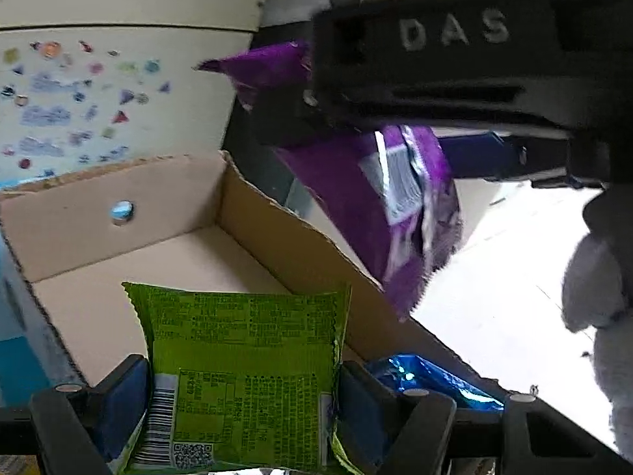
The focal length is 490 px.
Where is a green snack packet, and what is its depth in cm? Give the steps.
Pixel: (246, 367)
Endpoints: (235, 468), (236, 293)
Apparent size = sqrt((236 - 235)^2 + (468 - 293)^2) = 175 px
Physical size: about 5.6 cm
Depth = focal length * physical size / apparent size = 490 * 5.6 / 175 = 15.7 cm
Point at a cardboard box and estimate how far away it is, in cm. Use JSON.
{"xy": [202, 230], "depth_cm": 40.4}
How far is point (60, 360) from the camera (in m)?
0.22
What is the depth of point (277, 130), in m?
0.14
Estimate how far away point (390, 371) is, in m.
0.23
